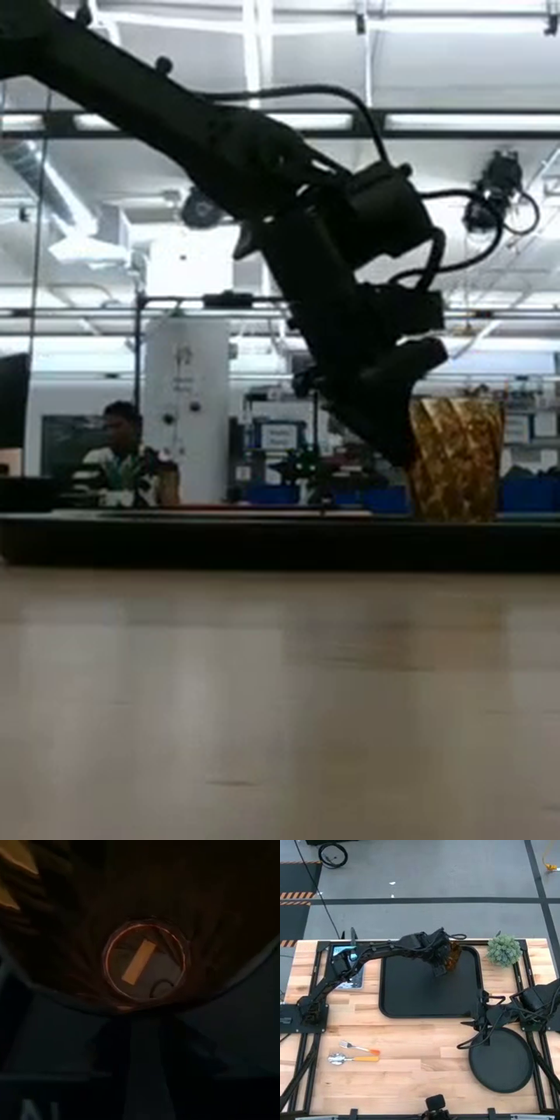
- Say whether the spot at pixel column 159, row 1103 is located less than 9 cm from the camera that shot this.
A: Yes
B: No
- B
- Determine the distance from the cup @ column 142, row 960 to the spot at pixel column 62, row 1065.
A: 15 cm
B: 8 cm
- B
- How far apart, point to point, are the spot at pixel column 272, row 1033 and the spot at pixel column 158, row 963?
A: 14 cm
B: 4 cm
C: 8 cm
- C
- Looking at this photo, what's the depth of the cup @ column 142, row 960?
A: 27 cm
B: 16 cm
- B
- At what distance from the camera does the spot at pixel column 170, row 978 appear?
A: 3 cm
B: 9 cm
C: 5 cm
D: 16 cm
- D
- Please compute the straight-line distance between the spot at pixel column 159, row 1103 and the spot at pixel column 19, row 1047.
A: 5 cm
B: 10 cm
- B
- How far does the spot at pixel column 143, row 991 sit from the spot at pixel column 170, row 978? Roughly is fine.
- 2 cm
